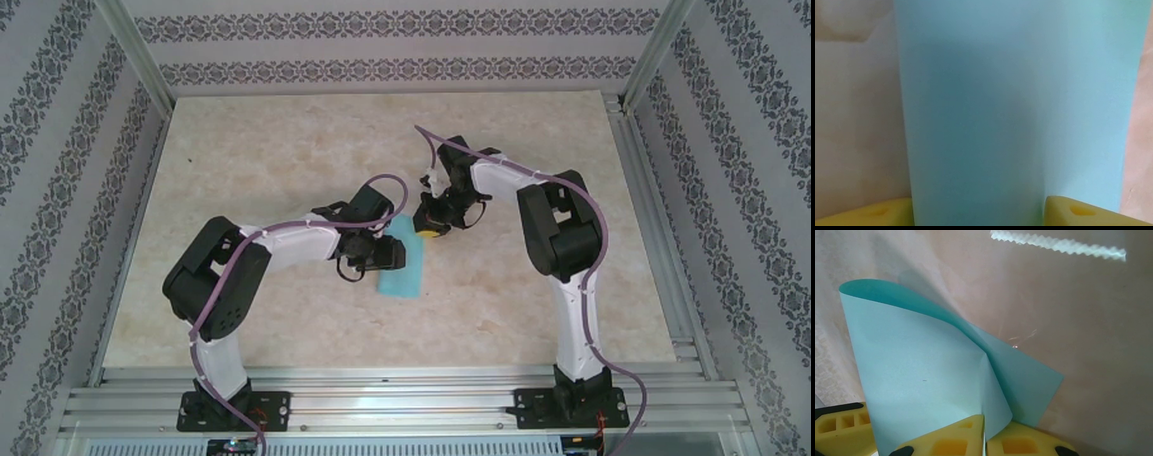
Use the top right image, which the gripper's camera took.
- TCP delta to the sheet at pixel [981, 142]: right by 0.1 cm, then up by 2.1 cm, then forward by 0.6 cm
